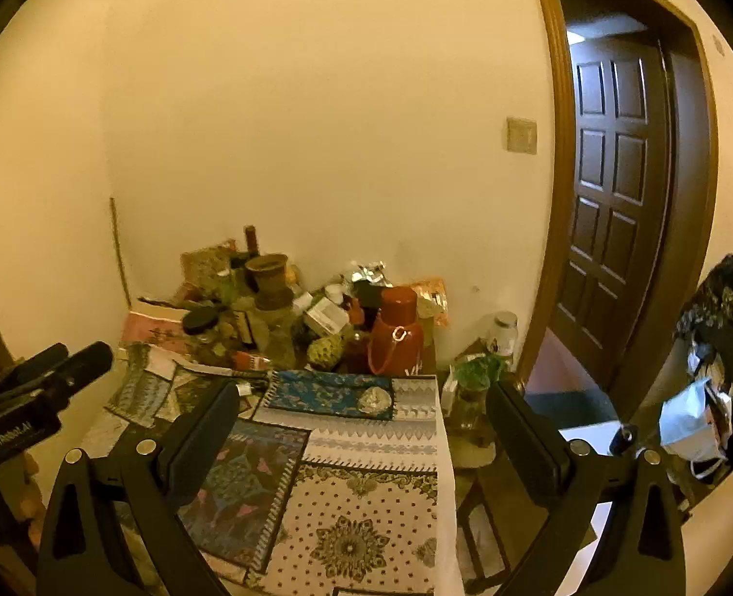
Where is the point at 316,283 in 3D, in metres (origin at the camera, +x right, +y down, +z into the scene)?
(-0.147, -0.044, 0.867)

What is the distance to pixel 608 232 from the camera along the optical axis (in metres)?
1.166

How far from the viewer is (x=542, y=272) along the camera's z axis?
29.97 inches

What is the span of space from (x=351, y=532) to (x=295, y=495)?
0.346 ft

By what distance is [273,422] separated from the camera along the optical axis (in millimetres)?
498

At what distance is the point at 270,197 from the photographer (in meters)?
0.757

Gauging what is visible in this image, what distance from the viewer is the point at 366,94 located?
0.601 m

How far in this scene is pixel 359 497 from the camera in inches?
14.45

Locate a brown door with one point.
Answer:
(612, 173)

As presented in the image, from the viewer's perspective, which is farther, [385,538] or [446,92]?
[446,92]

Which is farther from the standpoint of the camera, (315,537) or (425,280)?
(425,280)

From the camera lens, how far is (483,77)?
53.8 centimetres

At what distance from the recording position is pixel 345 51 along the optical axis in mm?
544

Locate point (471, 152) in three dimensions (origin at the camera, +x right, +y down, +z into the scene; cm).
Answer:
(26.0, -35.7, 64.1)

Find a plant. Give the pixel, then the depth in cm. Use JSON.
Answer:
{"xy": [476, 373], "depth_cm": 74.3}

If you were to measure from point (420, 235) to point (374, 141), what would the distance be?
271 millimetres

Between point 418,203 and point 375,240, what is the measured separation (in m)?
0.151

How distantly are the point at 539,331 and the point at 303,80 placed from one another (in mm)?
999

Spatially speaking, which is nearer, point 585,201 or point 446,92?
point 446,92
